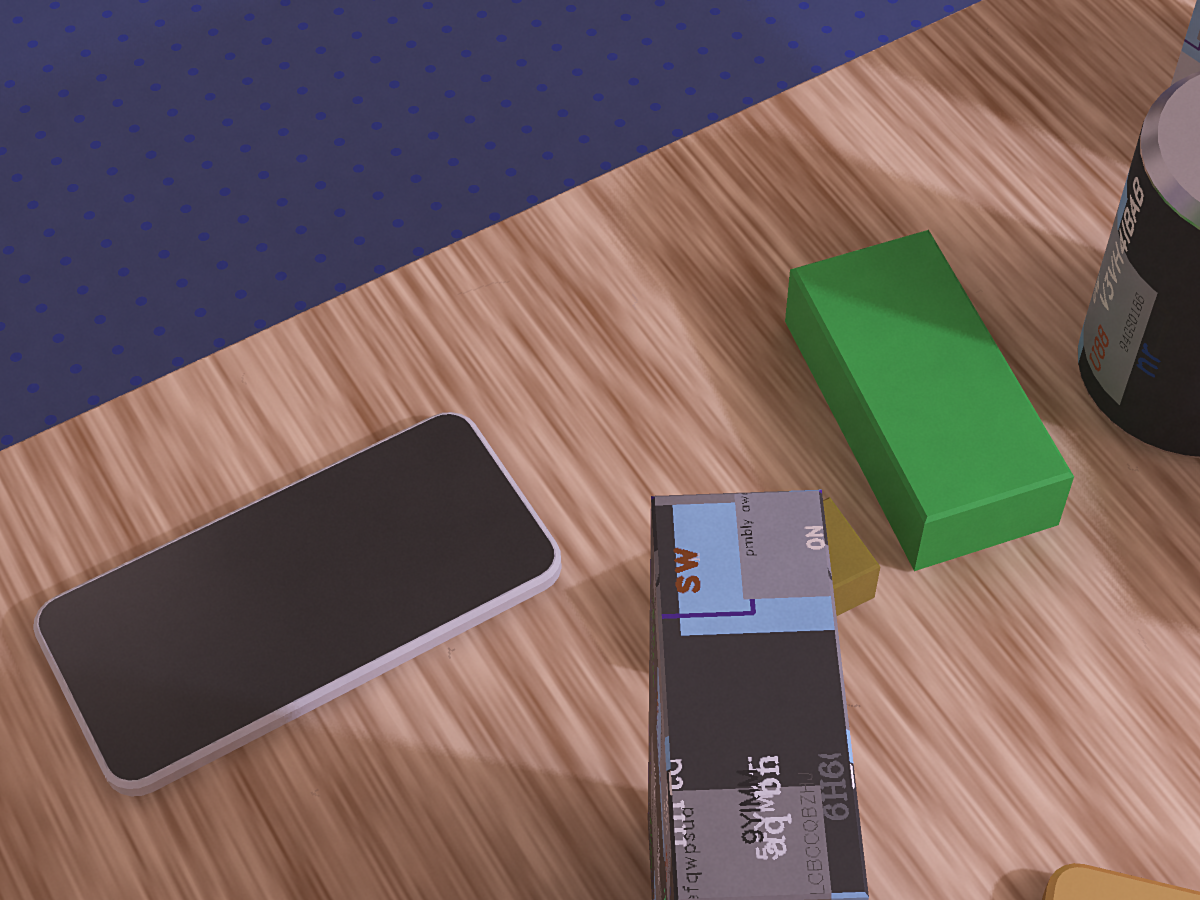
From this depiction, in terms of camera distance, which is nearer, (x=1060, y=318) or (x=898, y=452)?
(x=898, y=452)

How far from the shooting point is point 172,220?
1.514 m

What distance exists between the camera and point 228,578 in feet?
2.029

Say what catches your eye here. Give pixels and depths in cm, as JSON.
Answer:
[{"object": "block", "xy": [926, 400], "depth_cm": 62.5}]

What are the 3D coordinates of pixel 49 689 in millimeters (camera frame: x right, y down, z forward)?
(-167, 72, 607)

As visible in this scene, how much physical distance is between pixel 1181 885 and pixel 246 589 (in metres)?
0.289

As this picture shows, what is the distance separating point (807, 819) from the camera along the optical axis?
0.394 m

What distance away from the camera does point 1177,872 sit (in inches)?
22.36

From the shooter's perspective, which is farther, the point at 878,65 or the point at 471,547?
the point at 878,65

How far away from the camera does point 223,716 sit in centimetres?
59.1

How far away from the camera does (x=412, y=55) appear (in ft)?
5.281

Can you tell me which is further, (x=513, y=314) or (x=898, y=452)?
(x=513, y=314)

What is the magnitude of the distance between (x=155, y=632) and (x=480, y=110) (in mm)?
1019

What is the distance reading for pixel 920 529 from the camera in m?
0.606

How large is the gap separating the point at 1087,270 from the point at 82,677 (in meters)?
0.361

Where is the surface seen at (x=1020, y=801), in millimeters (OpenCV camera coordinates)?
(122, 102, 581)

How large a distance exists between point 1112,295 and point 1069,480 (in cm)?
6.0

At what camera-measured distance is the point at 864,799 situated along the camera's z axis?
1.910 feet
